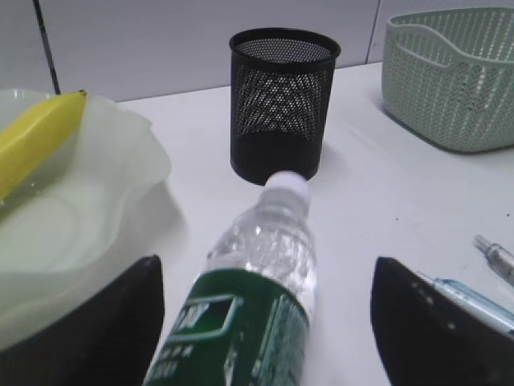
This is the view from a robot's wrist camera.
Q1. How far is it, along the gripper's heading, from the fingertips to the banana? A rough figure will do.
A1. Approx. 17 centimeters.

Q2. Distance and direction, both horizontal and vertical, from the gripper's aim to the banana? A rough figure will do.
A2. 16 centimeters to the left and 1 centimeter up, roughly.

